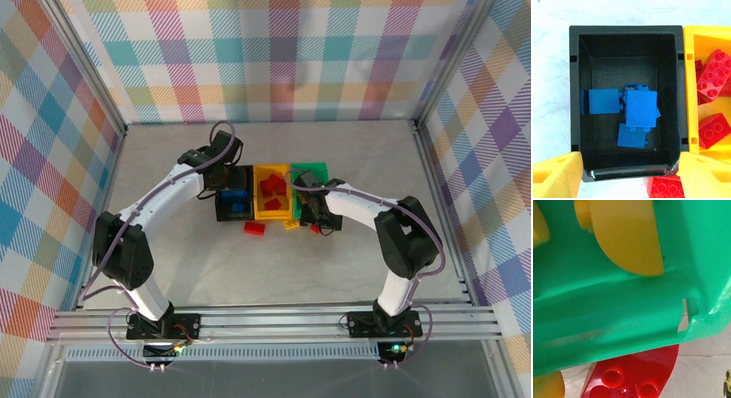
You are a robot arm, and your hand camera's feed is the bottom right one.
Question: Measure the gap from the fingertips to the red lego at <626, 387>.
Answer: 0.8cm

